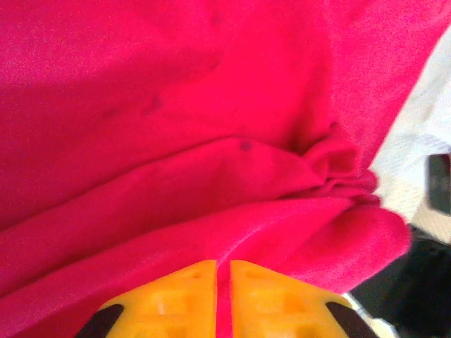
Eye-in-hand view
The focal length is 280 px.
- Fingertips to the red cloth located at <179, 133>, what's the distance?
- Roughly 6.3 centimetres
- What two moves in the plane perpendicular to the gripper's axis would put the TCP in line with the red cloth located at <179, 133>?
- 1.9 centimetres to the left and 3.3 centimetres up
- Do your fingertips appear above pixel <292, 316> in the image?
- Yes
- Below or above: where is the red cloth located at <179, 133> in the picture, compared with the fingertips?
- Above
